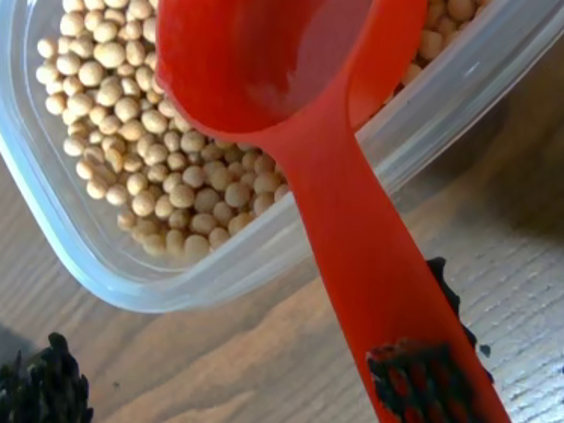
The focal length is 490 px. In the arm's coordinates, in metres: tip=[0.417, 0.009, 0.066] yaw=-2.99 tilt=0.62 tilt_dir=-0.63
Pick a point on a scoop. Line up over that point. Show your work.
Scoop: at (293, 2)
Where the gripper would land: (413, 300)
Error right in the image ≈ -0.017 m
Error up in the image ≈ 0.085 m
Image right, in the arm's axes = (cos(yaw), sin(yaw)) = (cos(-2.99), sin(-2.99)) = (-0.989, -0.151)
Image up, in the arm's axes = (-sin(yaw), cos(yaw)) = (0.151, -0.989)
Move = error right × image right + error up × image up = -0.017 × (-0.989, -0.151) + 0.085 × (0.151, -0.989) = (0.030, -0.081) m
Target = tip + move = (0.417, 0.009) + (0.030, -0.081) = (0.447, -0.072) m
Distance to move = √(0.030² + (-0.081)²) = 0.086 m
Lined up to begin with (within 0.02 m)? 0.086 ≥ 0.02, so no
